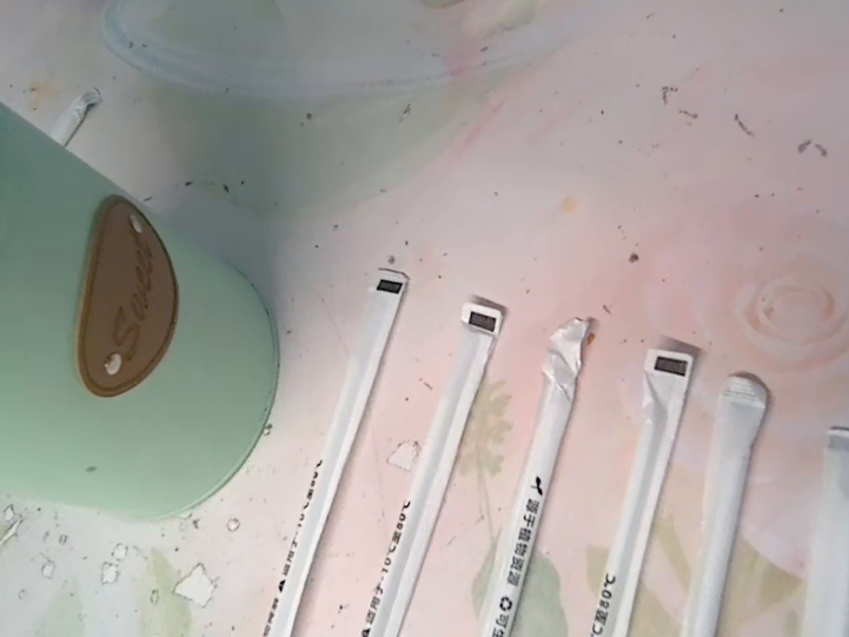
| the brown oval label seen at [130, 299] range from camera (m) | 0.241 |
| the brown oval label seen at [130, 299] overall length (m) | 0.054 |
